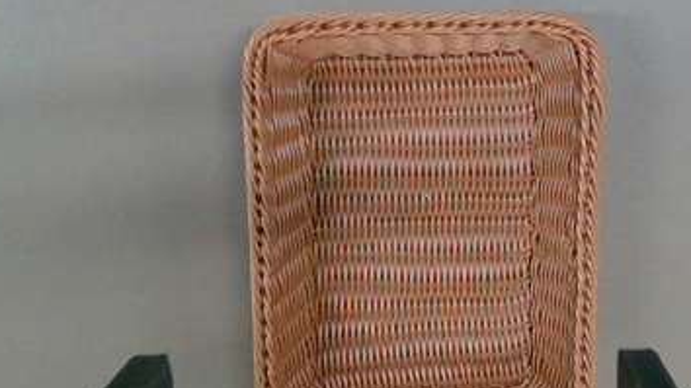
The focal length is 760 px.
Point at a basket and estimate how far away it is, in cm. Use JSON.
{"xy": [422, 147], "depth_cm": 56.4}
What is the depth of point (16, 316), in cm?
57.9
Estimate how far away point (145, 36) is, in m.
0.554
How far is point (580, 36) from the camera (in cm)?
50.5
